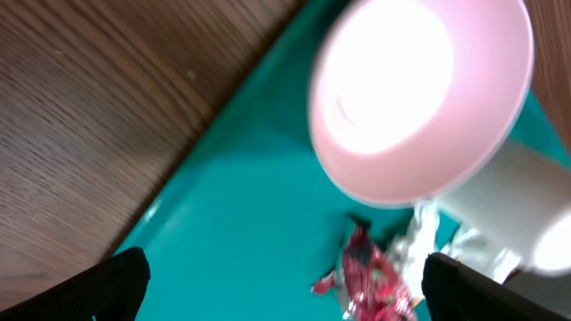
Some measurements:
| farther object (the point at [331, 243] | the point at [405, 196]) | the point at [331, 243] |
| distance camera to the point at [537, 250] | 16.1 centimeters |
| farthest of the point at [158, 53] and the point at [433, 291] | the point at [158, 53] |
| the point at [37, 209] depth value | 17.4 centimeters |
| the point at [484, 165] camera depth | 19.5 centimeters |
